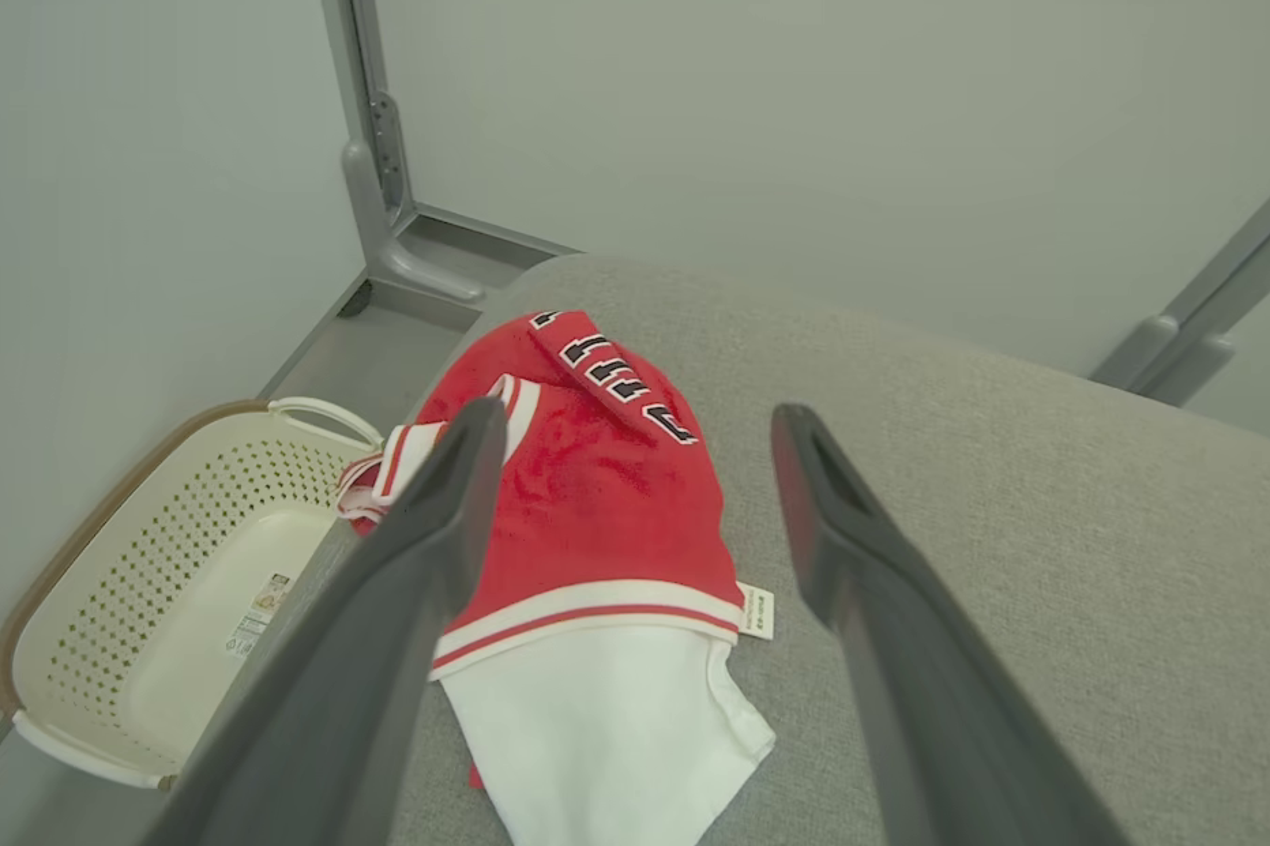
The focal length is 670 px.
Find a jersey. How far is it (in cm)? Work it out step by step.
Position in the image: (593, 570)
Endpoints: (463, 350), (700, 838)
Size in pixels = sqrt((700 - 463)^2 + (838 - 350)^2) = 543 px
Actual size ≈ 25.0 cm
Distance from the camera = focal length * actual size / size in pixels = 670 * 25.0 / 543 = 30.8 cm
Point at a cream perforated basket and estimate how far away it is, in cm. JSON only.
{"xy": [156, 598], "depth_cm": 60.9}
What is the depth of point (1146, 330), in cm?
74.6
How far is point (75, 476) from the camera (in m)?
0.514
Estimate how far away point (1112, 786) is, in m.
0.281
